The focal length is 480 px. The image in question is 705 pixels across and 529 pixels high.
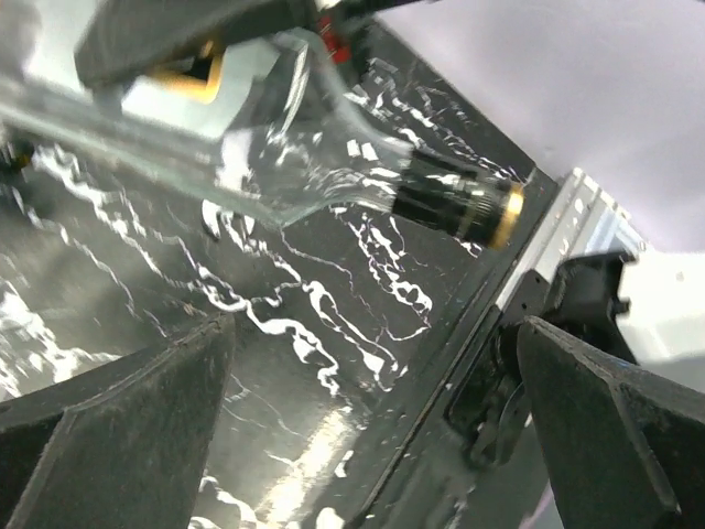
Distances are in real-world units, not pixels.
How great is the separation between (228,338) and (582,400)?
10.3 cm

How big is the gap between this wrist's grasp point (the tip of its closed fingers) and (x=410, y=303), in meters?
0.293

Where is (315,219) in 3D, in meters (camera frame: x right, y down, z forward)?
(-0.033, -0.040, 0.436)

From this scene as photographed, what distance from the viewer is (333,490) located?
1.152ft

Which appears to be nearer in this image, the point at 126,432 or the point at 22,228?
the point at 126,432

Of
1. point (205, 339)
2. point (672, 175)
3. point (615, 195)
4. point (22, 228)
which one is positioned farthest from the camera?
point (615, 195)

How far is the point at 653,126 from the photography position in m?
0.504

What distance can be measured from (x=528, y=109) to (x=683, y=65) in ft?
0.547

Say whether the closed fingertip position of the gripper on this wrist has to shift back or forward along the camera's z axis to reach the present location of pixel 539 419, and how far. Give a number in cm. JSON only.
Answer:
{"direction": "back", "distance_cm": 2.0}

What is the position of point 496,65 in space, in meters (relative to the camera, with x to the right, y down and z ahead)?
(0.172, -0.237, 0.557)

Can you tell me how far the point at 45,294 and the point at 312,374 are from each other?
19.4 cm

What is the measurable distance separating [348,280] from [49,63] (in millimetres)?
281

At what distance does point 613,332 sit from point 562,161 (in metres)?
0.349

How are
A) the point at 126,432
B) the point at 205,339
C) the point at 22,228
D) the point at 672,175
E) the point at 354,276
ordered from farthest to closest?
the point at 672,175, the point at 354,276, the point at 22,228, the point at 205,339, the point at 126,432

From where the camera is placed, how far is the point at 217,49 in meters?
0.163

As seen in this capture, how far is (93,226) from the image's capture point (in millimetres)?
364

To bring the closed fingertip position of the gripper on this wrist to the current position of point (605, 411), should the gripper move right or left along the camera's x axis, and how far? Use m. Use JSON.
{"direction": "right", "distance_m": 0.043}

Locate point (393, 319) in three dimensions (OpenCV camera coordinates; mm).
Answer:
(38, 49, 425)

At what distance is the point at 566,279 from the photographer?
36.0 cm

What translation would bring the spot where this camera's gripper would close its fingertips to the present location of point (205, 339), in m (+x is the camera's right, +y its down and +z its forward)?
(-0.046, 0.001, -0.021)

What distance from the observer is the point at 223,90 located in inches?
6.78

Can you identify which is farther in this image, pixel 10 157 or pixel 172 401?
pixel 10 157

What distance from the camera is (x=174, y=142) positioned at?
0.175 metres

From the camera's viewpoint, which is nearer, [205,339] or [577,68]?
[205,339]

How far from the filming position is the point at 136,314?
35.0 centimetres

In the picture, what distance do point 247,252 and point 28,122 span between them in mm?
219

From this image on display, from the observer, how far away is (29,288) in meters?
0.332
